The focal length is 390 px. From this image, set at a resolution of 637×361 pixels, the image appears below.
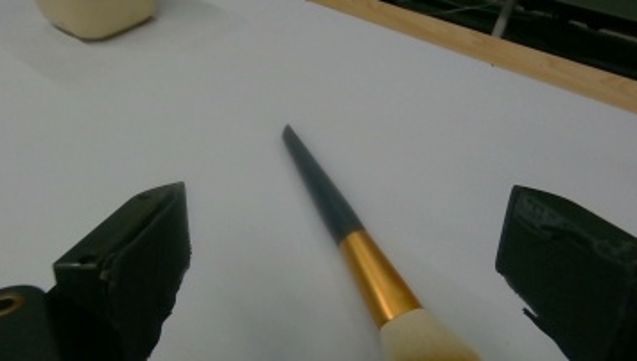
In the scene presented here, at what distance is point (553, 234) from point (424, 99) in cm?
23.4

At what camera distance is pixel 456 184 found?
9.42 inches

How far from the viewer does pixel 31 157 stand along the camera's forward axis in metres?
0.24

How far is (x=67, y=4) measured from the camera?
30.9 cm

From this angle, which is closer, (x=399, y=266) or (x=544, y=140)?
(x=399, y=266)

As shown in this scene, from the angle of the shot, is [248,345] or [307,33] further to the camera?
[307,33]

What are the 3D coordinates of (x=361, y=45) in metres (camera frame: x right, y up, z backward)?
(0.038, 0.120, -0.351)

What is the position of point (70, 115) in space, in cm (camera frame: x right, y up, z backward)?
(-17.5, 4.6, -26.9)

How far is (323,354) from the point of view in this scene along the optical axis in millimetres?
166

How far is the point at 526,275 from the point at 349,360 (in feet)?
0.34

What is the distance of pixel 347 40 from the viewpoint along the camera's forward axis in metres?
0.36

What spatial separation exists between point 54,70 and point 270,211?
0.757 feet

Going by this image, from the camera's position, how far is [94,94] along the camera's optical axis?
288 millimetres

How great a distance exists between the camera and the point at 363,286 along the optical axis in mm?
178

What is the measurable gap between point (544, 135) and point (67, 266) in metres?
0.29

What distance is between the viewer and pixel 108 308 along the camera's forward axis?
6.2cm

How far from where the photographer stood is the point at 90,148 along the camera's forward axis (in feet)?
0.81

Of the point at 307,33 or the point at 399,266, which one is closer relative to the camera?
the point at 399,266

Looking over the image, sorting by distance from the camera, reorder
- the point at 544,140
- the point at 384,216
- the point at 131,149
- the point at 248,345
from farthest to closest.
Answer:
the point at 544,140 → the point at 131,149 → the point at 384,216 → the point at 248,345

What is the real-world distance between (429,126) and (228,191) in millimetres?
146

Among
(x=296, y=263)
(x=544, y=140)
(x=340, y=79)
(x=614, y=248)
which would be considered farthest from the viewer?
(x=340, y=79)

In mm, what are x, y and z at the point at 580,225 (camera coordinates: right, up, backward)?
(48, -8, -73)

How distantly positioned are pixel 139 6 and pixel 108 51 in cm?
5.3
